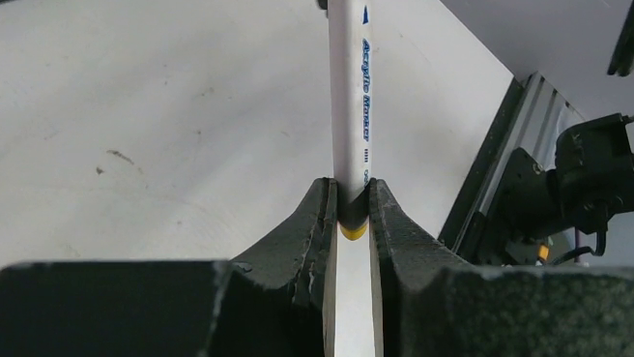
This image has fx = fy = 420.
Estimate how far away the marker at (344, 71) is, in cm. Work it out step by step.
Physical span ≈ 1.2 cm
Opposite edges: (330, 71), (371, 71)
Span in pixels = 371 - 330 = 41 px
Depth = focal length × physical span / span in pixels = 420 × 1.2 / 41 = 12.3 cm
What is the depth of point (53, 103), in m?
0.274
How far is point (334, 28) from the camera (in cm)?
11.7
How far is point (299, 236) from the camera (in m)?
0.091
